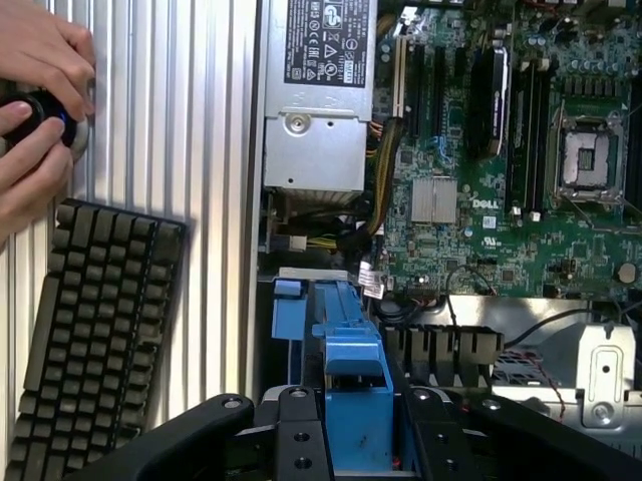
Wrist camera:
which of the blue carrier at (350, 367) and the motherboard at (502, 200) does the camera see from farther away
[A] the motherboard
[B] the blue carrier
[A]
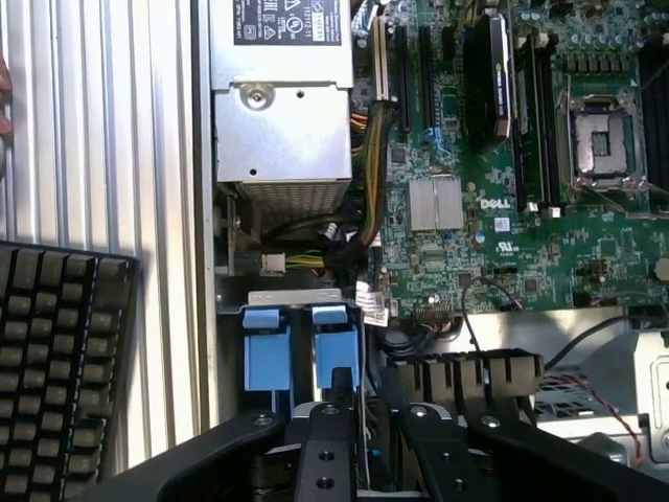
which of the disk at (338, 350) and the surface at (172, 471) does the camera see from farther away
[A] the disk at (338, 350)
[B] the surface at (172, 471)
[A]
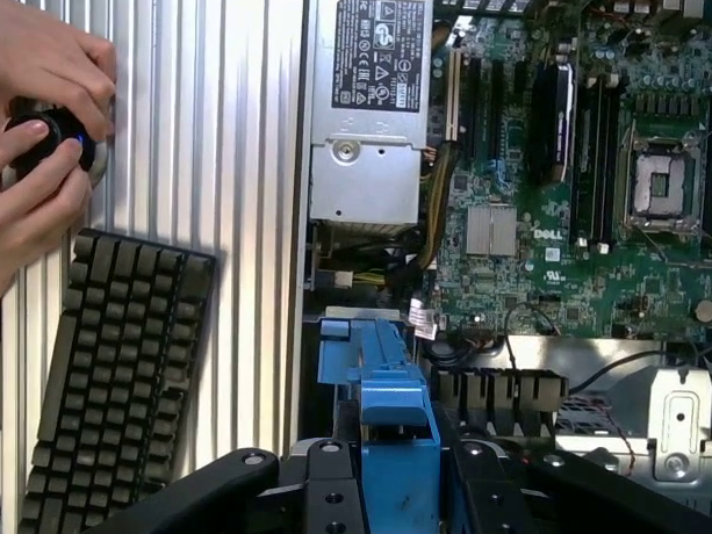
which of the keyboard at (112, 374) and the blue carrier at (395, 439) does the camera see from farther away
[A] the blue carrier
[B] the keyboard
[B]
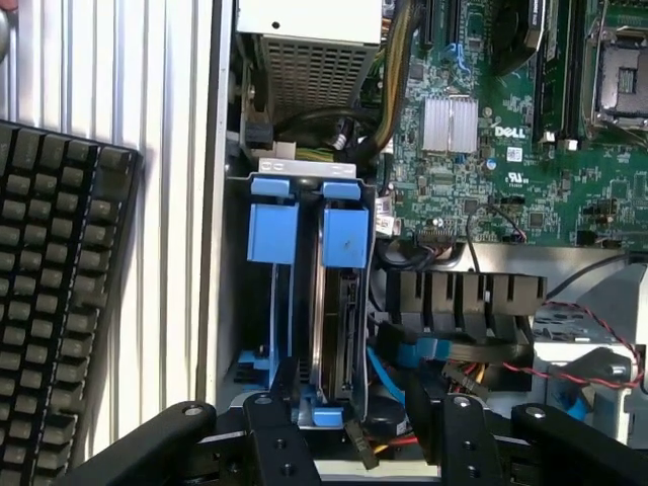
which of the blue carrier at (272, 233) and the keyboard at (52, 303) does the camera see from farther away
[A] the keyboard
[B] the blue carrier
[A]
